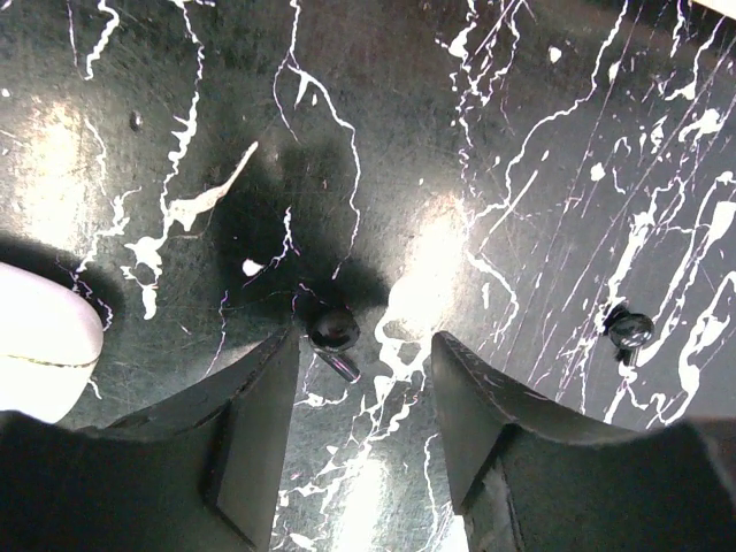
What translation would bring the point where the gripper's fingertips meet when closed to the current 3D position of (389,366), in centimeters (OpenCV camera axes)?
(1.0, 1.4, 2.6)

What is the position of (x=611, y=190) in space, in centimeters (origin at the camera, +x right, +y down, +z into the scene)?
(9.8, -3.6, 18.0)

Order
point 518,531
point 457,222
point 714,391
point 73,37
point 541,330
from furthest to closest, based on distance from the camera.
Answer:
point 714,391 → point 541,330 → point 457,222 → point 73,37 → point 518,531

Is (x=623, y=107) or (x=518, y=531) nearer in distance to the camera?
(x=518, y=531)

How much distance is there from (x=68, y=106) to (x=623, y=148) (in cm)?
18.9

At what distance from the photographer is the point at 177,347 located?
5.80 inches

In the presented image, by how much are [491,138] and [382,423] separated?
11.8 cm

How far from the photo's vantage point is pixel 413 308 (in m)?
0.17

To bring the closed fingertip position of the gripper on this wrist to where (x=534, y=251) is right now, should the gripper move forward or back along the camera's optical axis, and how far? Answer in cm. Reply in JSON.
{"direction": "forward", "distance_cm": 2.9}

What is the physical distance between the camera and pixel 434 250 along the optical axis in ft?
0.54

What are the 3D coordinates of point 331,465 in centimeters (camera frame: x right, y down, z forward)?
(-1.6, 7.6, 18.4)

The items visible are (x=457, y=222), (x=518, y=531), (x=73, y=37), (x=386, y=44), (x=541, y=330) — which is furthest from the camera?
(x=541, y=330)

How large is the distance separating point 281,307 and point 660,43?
169 mm

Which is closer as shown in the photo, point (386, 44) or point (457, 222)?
point (386, 44)

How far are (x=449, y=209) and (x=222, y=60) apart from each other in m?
0.09

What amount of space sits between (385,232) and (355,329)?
35 millimetres

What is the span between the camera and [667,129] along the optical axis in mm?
178

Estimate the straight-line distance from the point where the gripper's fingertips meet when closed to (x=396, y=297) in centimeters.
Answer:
2.4

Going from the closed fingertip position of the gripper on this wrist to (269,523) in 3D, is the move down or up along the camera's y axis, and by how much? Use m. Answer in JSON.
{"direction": "down", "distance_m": 0.042}

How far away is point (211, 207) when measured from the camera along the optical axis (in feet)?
0.45

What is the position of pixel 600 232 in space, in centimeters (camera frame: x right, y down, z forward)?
(9.6, -2.0, 18.6)

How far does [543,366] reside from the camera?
0.20 metres

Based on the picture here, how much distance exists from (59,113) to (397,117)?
0.312 feet

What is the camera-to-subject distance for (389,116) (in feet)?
0.47

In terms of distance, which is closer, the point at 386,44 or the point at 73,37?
the point at 73,37

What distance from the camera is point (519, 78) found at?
15.2cm

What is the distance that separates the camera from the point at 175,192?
0.13 metres
